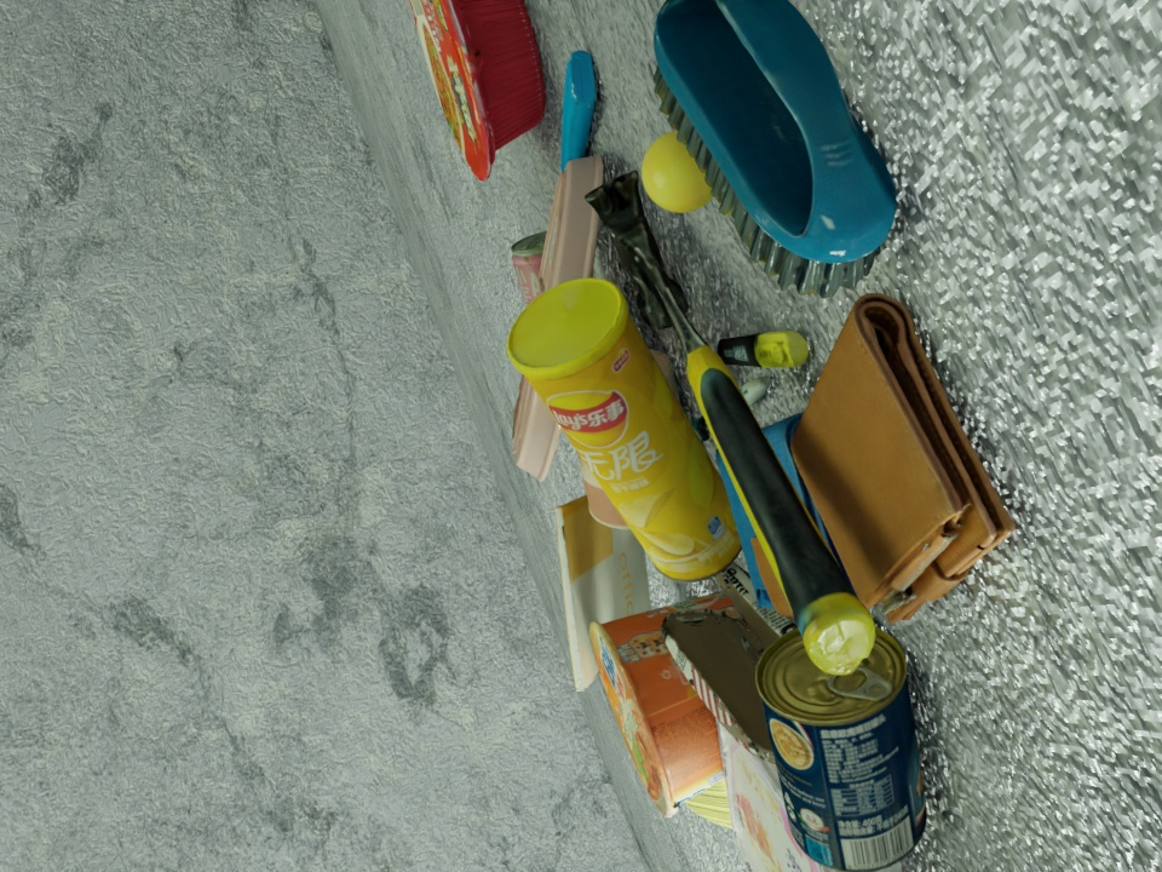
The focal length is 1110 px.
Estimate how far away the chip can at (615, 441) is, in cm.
67.4
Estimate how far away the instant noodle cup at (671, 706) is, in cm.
82.6
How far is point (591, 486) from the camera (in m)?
0.77
